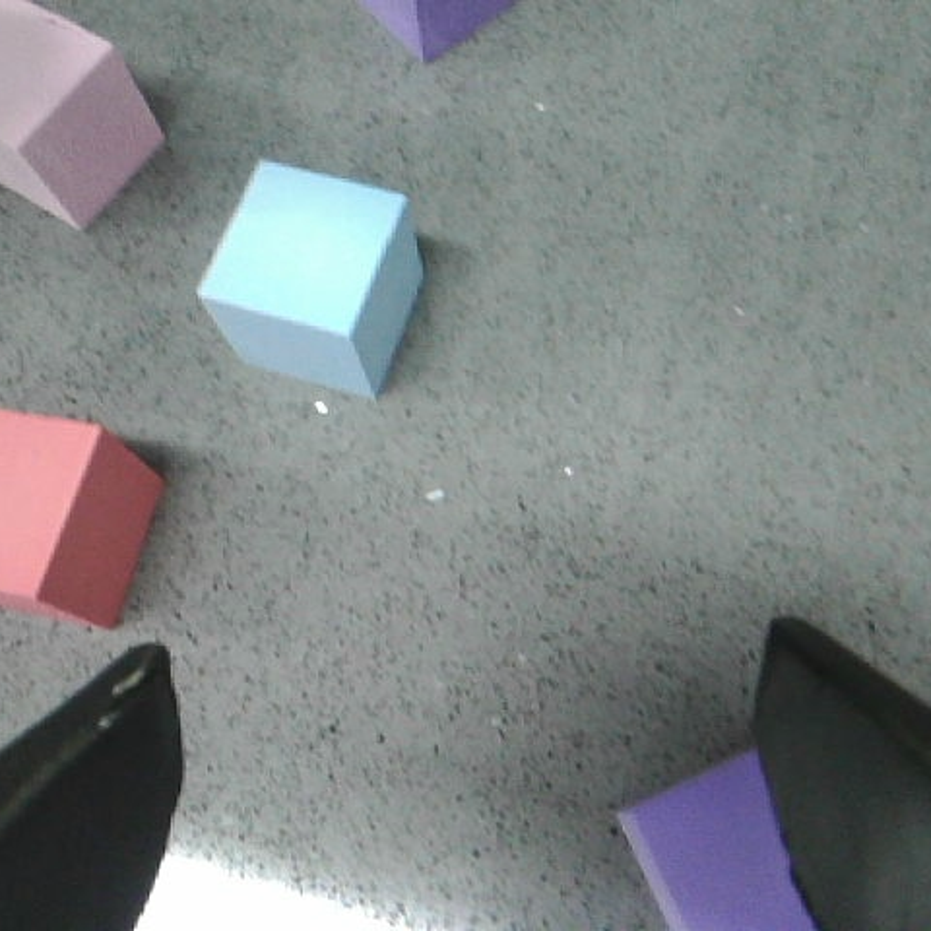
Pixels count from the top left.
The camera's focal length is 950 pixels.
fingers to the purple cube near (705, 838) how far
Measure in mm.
About 182 mm from the purple cube near (705, 838).
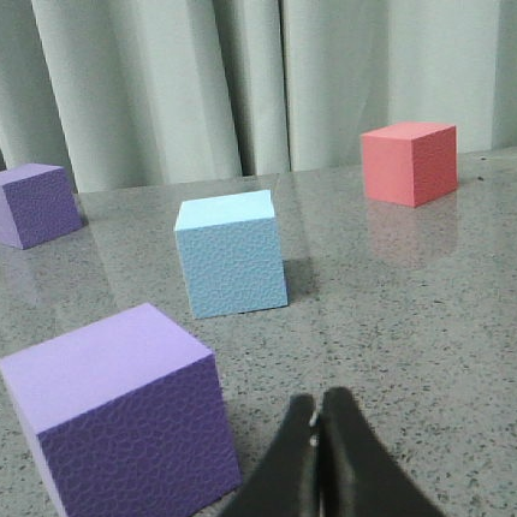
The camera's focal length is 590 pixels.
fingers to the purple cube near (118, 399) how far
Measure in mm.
About 100 mm from the purple cube near (118, 399).
